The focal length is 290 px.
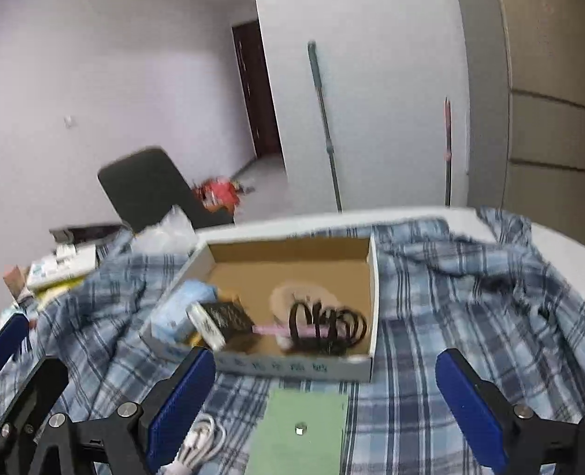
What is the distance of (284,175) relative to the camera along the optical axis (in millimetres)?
3370

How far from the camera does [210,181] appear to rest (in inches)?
99.78

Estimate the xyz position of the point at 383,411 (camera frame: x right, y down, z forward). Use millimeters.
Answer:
(72, 140, 192)

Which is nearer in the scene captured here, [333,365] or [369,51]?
[333,365]

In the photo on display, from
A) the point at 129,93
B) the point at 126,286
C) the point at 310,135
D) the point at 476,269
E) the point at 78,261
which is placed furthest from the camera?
the point at 129,93

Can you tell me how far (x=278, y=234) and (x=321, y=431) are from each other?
0.344 m

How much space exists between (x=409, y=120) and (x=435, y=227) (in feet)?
3.362

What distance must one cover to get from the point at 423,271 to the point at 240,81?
4.265 metres

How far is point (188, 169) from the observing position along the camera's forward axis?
270.6 cm

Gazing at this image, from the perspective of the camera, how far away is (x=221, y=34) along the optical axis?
3.126 meters

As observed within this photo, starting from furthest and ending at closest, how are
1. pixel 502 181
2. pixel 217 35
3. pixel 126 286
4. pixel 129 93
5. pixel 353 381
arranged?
pixel 217 35 > pixel 129 93 > pixel 502 181 > pixel 126 286 > pixel 353 381

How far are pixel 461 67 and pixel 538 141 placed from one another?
58.0 centimetres

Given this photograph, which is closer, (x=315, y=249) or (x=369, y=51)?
(x=315, y=249)

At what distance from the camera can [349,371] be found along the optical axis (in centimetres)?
21.2

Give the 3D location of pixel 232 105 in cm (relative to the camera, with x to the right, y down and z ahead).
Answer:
(-84.8, -180.9, 356.5)

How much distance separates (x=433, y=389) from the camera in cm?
19.6

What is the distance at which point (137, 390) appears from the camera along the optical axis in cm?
24.9

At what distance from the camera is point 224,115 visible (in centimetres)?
337.6

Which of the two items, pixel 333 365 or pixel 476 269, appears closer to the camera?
pixel 333 365

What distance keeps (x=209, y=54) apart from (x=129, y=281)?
11.717ft

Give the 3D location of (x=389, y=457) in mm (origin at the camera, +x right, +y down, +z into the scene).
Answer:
(69, 161, 155)

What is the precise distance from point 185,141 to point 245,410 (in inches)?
113.10

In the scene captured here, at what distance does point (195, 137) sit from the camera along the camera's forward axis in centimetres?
280.7
